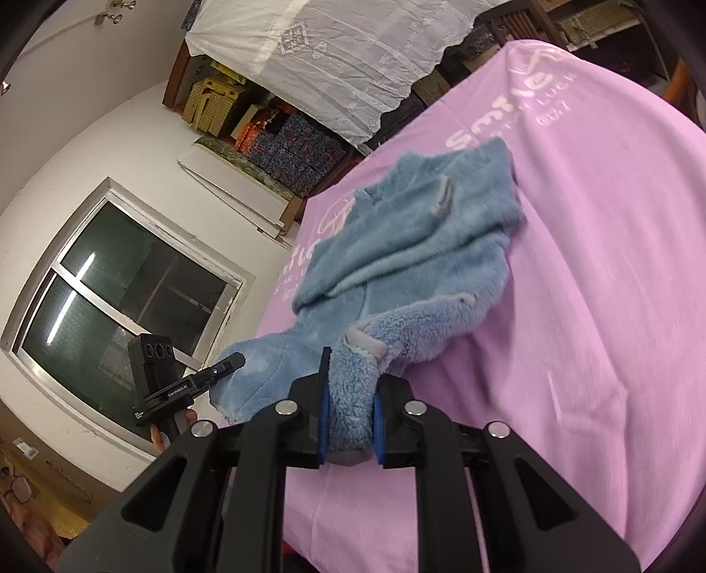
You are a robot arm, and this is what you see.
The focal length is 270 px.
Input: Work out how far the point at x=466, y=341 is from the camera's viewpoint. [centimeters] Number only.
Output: 18.8
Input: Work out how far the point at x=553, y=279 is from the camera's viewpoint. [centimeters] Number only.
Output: 15.1
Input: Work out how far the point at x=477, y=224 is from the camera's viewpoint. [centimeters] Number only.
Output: 20.5
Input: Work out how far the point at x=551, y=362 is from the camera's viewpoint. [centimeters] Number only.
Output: 12.6
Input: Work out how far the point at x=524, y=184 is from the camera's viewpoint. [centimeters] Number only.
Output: 21.1
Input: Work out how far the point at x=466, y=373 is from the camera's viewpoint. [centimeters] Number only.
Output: 17.5
